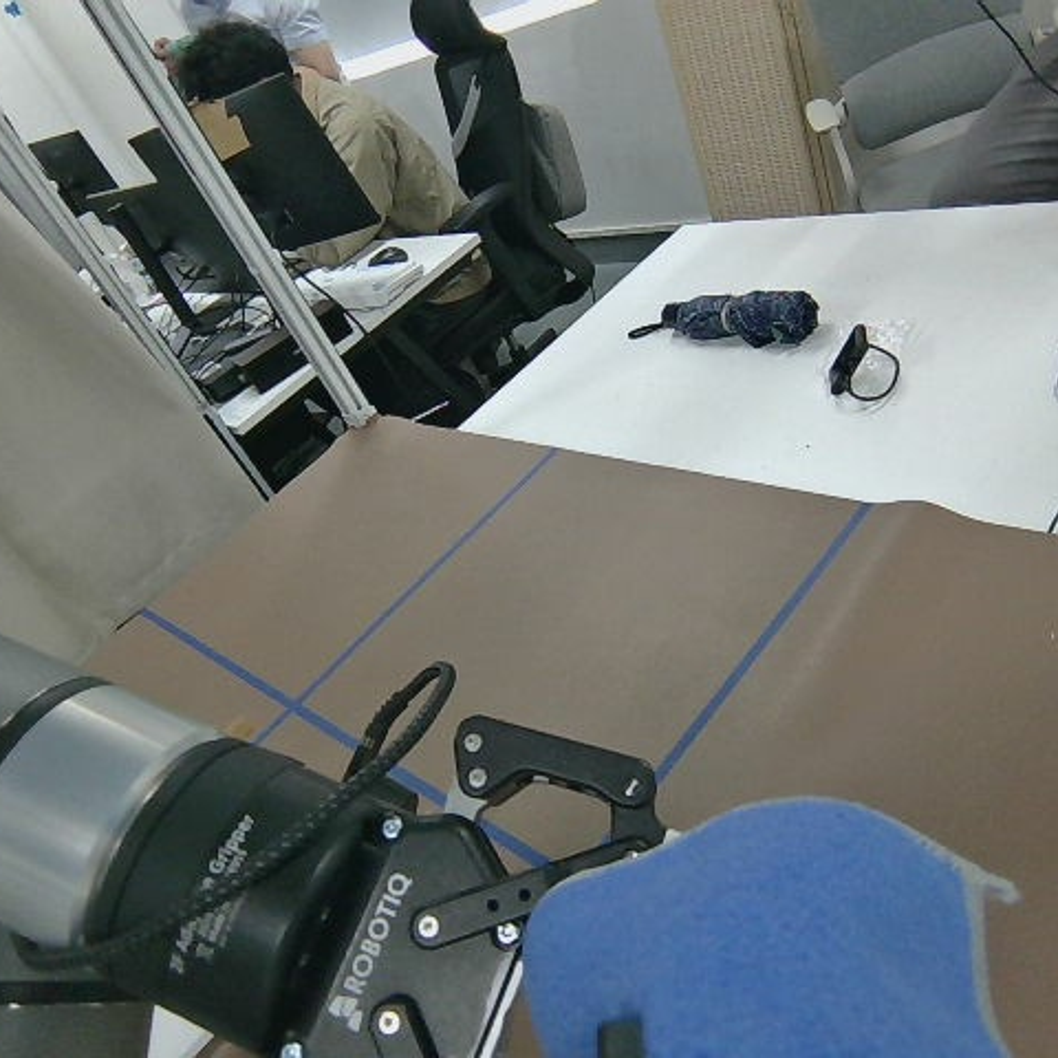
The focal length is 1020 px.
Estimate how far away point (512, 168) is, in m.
2.663
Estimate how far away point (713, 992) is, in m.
0.166
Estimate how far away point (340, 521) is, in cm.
122.8
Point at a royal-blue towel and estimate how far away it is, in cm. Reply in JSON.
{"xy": [799, 926], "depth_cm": 17.1}
